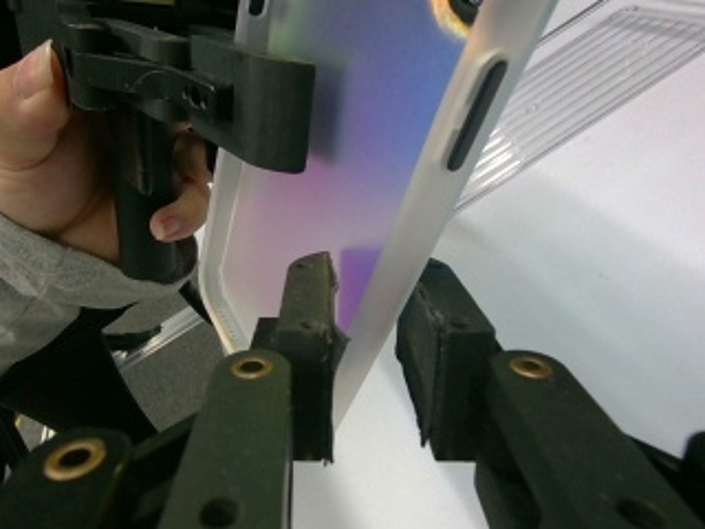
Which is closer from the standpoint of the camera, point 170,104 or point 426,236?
point 426,236

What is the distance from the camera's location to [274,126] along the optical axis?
0.323 feet

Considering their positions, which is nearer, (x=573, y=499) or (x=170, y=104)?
(x=573, y=499)

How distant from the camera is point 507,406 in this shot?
0.214 feet

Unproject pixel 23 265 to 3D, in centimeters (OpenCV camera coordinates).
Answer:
(-14.5, 0.1, 20.2)

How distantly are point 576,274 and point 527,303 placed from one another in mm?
28

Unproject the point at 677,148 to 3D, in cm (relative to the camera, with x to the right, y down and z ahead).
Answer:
(17.7, -6.3, 27.0)

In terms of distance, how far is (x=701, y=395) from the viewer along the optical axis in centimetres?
18.7

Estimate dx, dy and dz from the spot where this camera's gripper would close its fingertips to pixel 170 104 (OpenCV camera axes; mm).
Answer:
(-49, -47, 7)

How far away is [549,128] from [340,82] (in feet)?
0.847

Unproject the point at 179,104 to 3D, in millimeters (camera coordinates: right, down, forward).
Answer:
(-43, -40, 116)

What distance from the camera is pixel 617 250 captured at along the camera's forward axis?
243 millimetres

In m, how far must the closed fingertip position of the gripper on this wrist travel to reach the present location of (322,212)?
0.022

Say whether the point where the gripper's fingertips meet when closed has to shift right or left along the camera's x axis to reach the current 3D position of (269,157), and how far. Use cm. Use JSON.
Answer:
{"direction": "left", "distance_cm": 2.0}

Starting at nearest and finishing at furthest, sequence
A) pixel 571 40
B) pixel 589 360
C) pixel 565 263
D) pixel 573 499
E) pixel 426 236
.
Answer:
1. pixel 573 499
2. pixel 426 236
3. pixel 589 360
4. pixel 565 263
5. pixel 571 40

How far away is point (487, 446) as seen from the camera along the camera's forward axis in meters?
0.075

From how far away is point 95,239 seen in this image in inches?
8.32

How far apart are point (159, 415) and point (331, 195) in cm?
129.6

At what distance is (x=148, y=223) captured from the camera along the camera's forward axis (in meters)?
0.190

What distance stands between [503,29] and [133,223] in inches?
6.47

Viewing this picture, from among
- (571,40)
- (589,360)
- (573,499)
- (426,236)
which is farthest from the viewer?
(571,40)

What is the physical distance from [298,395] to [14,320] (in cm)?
21.6

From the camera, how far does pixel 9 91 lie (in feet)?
0.461

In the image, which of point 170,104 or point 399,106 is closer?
point 399,106

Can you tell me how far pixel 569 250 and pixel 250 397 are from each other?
23.2 centimetres

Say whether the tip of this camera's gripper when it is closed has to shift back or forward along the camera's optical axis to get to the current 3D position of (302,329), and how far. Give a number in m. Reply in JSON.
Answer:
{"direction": "back", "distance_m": 0.039}

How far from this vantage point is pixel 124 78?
0.121m
